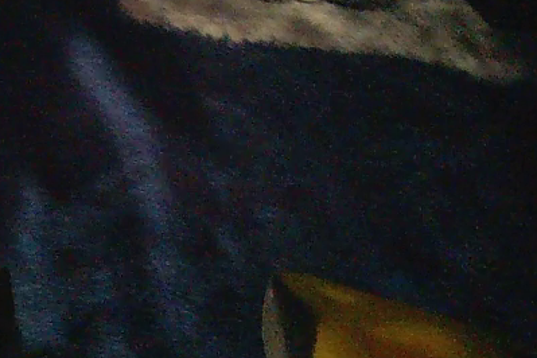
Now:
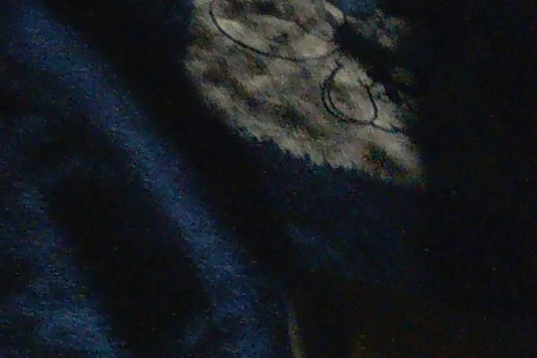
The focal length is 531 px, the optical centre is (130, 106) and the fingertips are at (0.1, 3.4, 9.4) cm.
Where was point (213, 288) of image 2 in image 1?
[126, 147]
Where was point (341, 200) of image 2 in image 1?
[254, 67]
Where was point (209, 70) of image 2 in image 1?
out of view
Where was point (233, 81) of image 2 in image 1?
out of view
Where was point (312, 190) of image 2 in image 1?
[227, 63]
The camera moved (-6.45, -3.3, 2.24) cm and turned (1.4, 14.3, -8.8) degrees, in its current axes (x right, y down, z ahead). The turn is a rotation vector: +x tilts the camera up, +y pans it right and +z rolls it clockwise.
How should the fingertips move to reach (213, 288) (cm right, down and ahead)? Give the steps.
In image 1: (126, 147)
Lens distortion: small
Corrected for the turn = (126, 147) rotated by (-1.4, -14.3, 8.8) degrees = (-17, 150)
Shift in x = -17 - 213 = -230 px
Pixels from centre = -17 - 130 = -147 px
Depth = (focal length × move right - pixels from centre × move ahead) / shift = (531 × (-6.45) - (-147) × 2.24) / (-230) = (-3424.95 - (-329.28)) / (-230) = -3095.67 / (-230) = 13.5 cm
Right of the camera = (x - centre x) × depth / focal length = (213 - 130) × 13.5 / 531 = 2.1 cm
Down from the camera = (y - centre y) × depth / focal length = (288 - 106) × 13.5 / 531 = 4.6 cm
From the fingertips = (right, down, depth) - fingertips = (2.1, 4.6, 13.5) - (0.1, 3.4, 9.4) = (2.0, 1.2, 4.1) cm
Between the fingers? no
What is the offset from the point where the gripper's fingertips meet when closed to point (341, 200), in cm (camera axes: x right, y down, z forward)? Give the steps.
In image 1: (254, 67)
Lens distortion: small
Corrected for the turn = (254, 67) rotated by (-1.4, -14.3, 8.8) degrees = (123, 90)
Shift in x = 123 - 341 = -218 px
Pixels from centre = 123 - 130 = -7 px
Depth = (focal length × move right - pixels from centre × move ahead) / shift = (531 × (-6.45) - (-7) × 2.24) / (-218) = (-3424.95 - (-15.68)) / (-218) = -3409.27 / (-218) = 15.6 cm
Right of the camera = (x - centre x) × depth / focal length = (341 - 130) × 15.6 / 531 = 6.2 cm
Down from the camera = (y - centre y) × depth / focal length = (200 - 106) × 15.6 / 531 = 2.8 cm
From the fingertips = (right, down, depth) - fingertips = (6.2, 2.8, 15.6) - (0.1, 3.4, 9.4) = (6.1, -0.6, 6.2) cm
Between the fingers? no
